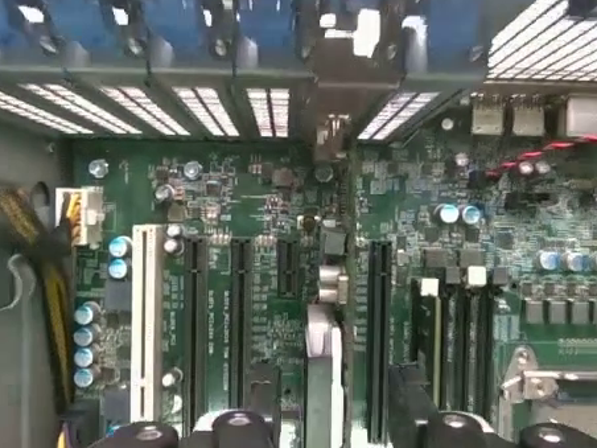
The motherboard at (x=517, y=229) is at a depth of 0.235 m.
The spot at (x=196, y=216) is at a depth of 0.231 m.
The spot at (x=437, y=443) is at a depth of 0.096 m.
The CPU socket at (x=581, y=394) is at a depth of 0.235 m.
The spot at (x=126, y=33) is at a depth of 0.121 m.
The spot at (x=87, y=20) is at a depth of 0.112 m.
